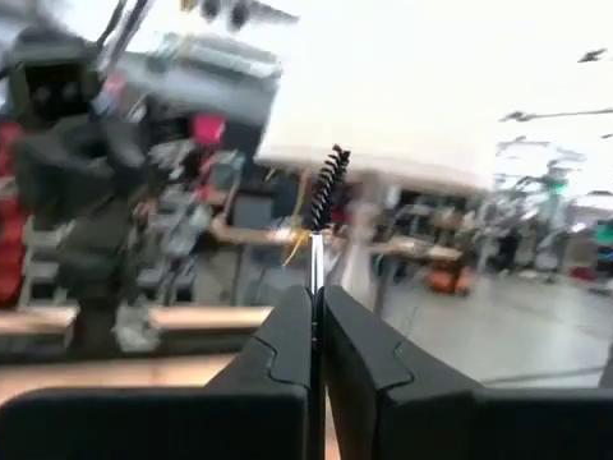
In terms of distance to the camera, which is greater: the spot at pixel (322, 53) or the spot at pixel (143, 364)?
the spot at pixel (143, 364)

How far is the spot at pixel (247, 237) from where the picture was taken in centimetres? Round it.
221 cm

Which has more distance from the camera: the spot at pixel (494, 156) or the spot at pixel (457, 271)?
the spot at pixel (457, 271)

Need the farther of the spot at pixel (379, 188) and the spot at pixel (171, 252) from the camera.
the spot at pixel (171, 252)

